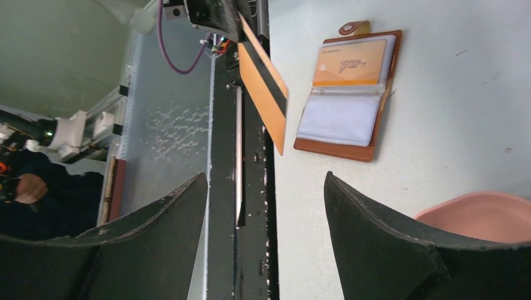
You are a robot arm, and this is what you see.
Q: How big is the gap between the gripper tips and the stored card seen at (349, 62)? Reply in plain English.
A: The distance from the fingertips to the stored card seen at (349, 62) is 23.7cm.
